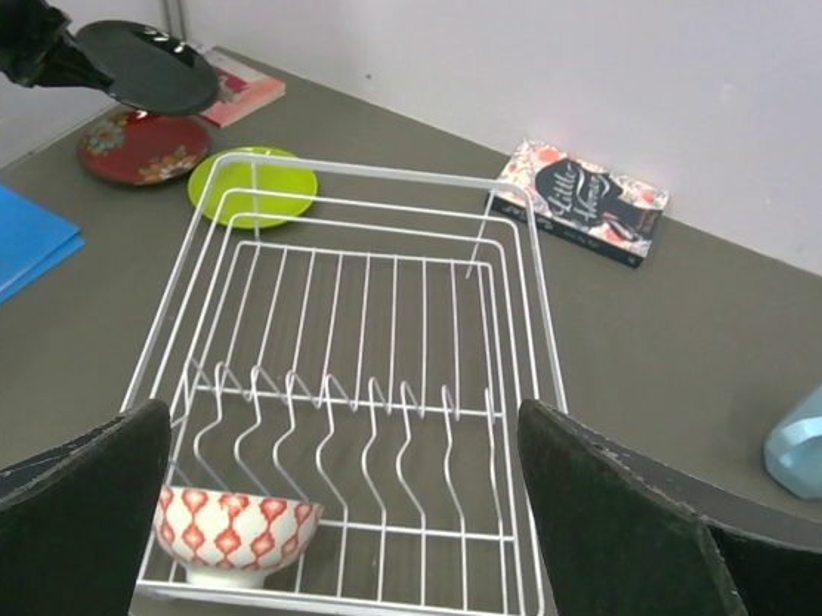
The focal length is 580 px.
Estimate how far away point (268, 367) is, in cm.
54.8
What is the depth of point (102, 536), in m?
0.108
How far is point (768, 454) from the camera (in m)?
0.508
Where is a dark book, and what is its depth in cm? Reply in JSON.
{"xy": [589, 206], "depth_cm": 70.7}
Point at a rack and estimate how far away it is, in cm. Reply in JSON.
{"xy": [343, 358], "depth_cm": 56.1}
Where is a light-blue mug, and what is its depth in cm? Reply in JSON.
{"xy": [799, 442], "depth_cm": 44.5}
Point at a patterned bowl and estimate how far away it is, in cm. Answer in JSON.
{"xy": [231, 538], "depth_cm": 33.5}
